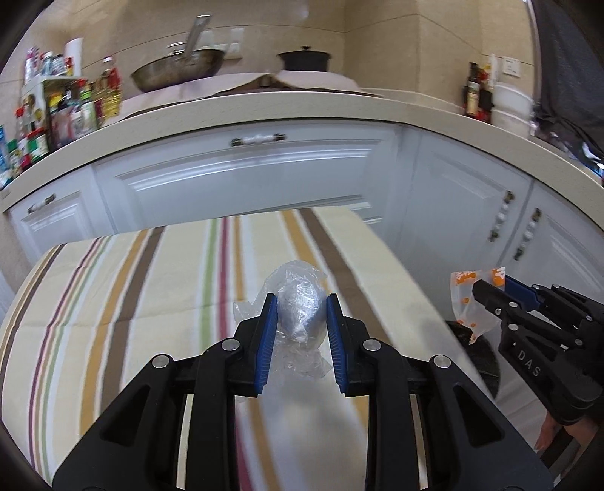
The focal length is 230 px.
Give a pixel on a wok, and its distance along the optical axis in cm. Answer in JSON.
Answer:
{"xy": [177, 70], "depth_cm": 42.7}

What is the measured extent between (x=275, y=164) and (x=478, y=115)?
0.774m

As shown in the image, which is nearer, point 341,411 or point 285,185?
point 341,411

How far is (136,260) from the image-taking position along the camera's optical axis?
309 mm

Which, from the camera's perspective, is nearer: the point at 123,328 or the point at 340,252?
the point at 123,328

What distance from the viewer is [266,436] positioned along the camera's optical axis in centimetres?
13.8

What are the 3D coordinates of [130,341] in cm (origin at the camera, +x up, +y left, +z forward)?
(-11.1, 19.8, 19.5)

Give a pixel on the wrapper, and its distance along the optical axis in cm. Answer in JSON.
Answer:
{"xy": [468, 302], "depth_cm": 15.5}

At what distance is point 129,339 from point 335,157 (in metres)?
0.562

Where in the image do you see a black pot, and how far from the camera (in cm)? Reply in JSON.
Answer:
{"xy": [304, 60], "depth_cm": 58.7}

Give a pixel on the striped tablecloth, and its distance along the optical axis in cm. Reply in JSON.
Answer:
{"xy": [132, 302], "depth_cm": 24.1}

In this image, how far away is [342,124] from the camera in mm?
507

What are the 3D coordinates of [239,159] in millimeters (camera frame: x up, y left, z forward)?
(186, 141, 476)

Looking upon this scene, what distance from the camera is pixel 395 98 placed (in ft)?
2.184

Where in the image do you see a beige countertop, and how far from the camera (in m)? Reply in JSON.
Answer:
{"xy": [264, 110], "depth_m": 0.415}

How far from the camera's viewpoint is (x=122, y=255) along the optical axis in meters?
0.318

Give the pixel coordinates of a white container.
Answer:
(510, 106)

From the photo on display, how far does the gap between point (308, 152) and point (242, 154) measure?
0.158 m

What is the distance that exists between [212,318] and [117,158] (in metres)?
0.417

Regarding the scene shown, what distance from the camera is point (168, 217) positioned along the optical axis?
0.484 meters

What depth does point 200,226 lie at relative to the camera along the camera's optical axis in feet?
1.285

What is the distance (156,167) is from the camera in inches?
16.18

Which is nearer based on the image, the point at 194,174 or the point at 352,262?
the point at 352,262
